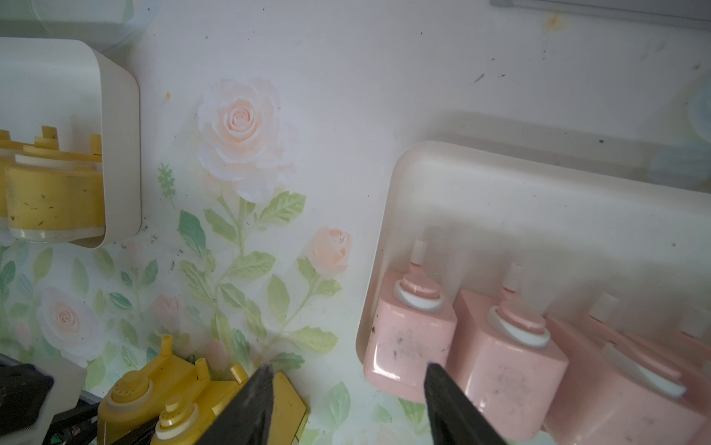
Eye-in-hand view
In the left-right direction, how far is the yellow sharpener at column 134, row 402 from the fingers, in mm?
left: 207
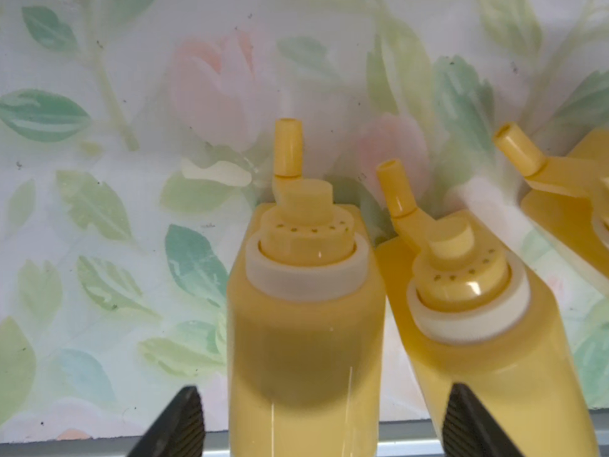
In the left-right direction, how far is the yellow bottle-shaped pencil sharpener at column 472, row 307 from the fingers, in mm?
right: 39
